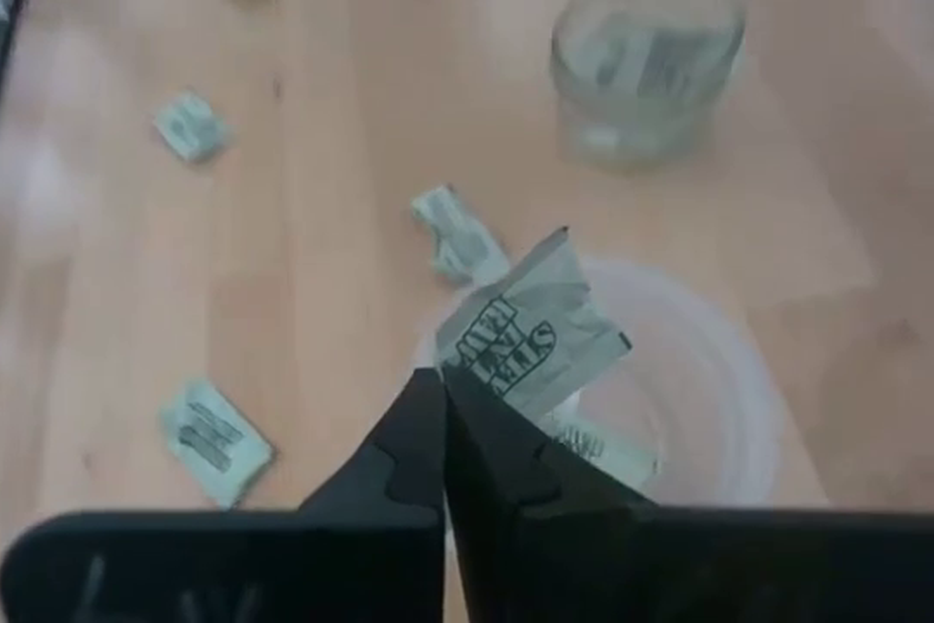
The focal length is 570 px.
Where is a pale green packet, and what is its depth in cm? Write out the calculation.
Location: (215, 440)
Endpoints: (187, 467), (239, 416)
Apparent span = √((239 - 187)² + (467 - 416)²) = 73 px
Actual span ≈ 3.3 cm
Depth = focal length × actual span / apparent span = 570 × 3.3 / 73 = 25.8 cm
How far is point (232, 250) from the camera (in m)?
0.301
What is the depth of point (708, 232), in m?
0.233
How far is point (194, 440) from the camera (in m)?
0.261
